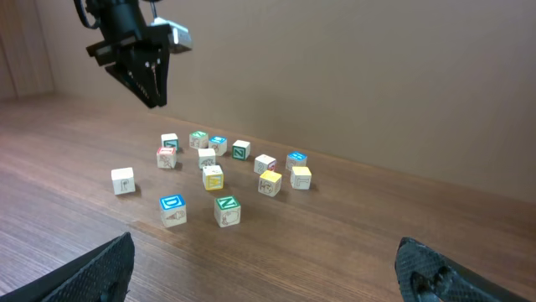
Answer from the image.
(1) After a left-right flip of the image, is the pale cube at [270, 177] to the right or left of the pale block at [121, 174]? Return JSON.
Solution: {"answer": "left"}
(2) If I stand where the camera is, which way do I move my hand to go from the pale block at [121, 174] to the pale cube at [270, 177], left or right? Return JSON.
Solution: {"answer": "right"}
